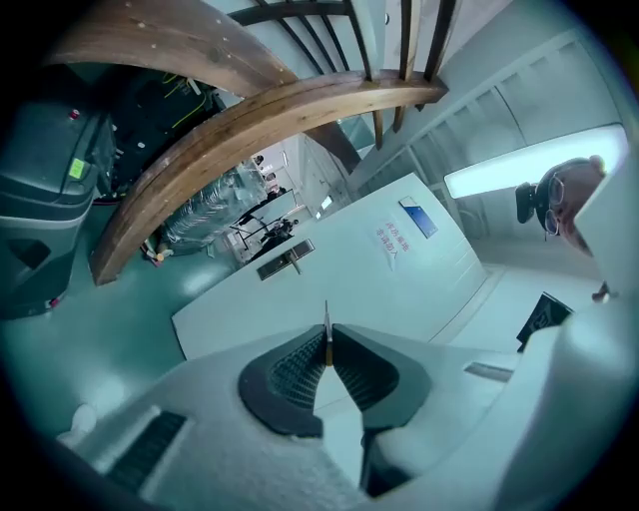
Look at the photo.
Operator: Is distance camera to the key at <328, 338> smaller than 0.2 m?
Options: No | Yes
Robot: Yes
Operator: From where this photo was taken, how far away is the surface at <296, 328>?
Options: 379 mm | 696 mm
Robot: 696 mm
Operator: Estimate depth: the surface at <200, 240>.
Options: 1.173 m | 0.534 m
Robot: 1.173 m
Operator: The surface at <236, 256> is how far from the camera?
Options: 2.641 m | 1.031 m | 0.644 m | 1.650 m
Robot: 2.641 m
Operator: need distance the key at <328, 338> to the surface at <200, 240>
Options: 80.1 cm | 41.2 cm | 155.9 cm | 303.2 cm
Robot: 155.9 cm
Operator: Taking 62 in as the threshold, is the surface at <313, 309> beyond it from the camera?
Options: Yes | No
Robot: No
